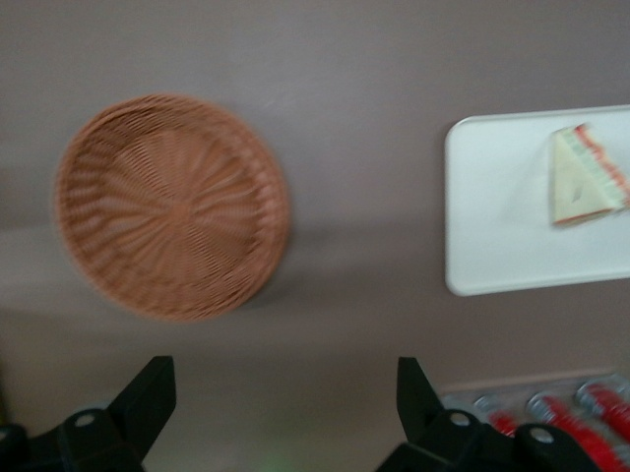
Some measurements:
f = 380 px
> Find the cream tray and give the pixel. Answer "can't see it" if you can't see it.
<501, 255>
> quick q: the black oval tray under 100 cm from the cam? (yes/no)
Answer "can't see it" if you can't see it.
can't see it
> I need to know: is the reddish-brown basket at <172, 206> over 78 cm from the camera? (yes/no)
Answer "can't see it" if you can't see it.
No.
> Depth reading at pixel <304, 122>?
~52.7 cm.
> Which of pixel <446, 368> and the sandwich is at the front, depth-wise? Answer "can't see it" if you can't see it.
The sandwich.
